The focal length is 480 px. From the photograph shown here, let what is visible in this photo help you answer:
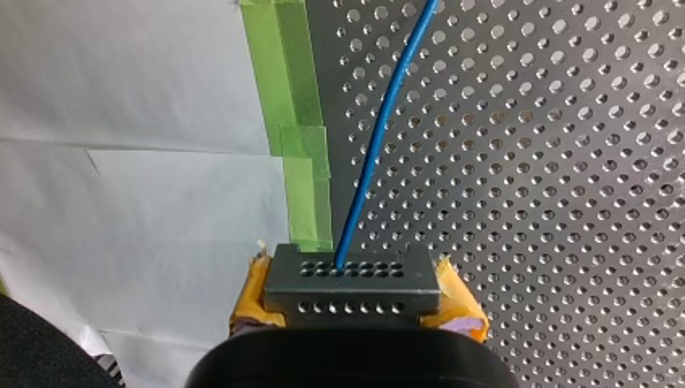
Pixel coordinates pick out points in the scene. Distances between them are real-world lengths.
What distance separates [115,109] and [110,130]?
2.3 centimetres

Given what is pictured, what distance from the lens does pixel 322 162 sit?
0.409 metres

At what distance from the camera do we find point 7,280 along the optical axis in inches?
22.78

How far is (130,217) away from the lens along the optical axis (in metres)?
0.492

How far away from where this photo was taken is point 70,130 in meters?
0.463

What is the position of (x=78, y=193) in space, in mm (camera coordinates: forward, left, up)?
(491, 267, 14)

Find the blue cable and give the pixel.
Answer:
[377,146]

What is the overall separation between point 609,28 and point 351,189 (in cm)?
21.8

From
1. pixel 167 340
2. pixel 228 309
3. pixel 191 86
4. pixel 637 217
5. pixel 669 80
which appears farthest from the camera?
pixel 167 340

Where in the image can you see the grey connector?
(351, 282)

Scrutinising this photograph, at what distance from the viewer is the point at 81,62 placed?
424mm

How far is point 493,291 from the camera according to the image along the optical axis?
0.426 meters

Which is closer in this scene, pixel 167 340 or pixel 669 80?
pixel 669 80

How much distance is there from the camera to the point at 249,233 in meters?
0.463

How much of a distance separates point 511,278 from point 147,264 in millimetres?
369

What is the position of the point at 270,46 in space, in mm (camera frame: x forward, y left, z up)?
(375, 57, 124)

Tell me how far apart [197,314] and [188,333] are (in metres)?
0.038

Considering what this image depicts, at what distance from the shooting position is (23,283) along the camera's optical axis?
57.8 centimetres

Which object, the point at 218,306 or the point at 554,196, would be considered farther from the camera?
the point at 218,306
